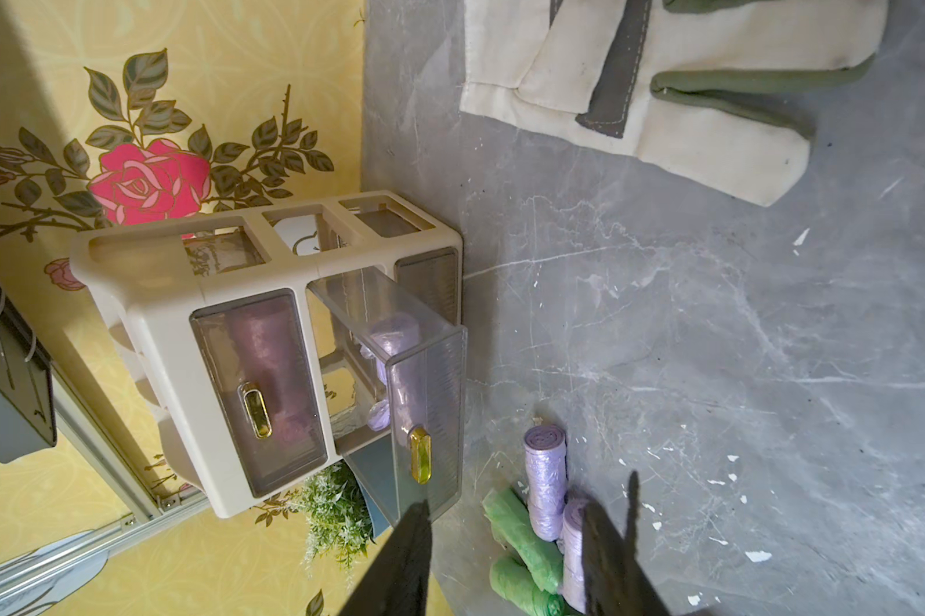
**Question:** In this image, how far are the gripper's fingertips from the cream organizer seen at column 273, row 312 (millimeters)? Just the number.
**Answer:** 275

**Question:** How far do the arm's fingertips sit from the unwound green roll seen at column 512, row 583 (millimeters)? Just the number.
**Answer:** 444

**Question:** What distance along the pointing axis separates the jaws from the gold handle seen at column 249, row 392 (millimeters)? Just the number.
**Answer:** 187

**Question:** Should the TCP slide left or right to align with the gold handle seen at column 249, row 392?
**Answer:** left

